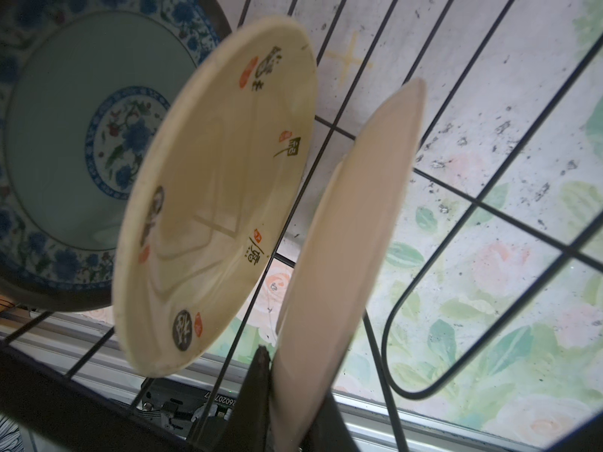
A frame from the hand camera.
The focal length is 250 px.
1. How far off is the spot at pixel <481, 75> from whoever took this picture, in centimeters? Answer in JSON.
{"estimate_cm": 16.7}
2. Distance of the spot at pixel <504, 196> from camera < 10 centimetres? Answer in JSON.
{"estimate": false}
3. What's the depth of the spot at pixel <533, 393> in this frame, in centimeters? Answer in JSON.
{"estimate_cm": 24.2}
4. What distance is there between the spot at pixel <533, 393> and the spot at pixel <429, 217>, in centimeters? Answer in JSON.
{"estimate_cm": 18.4}
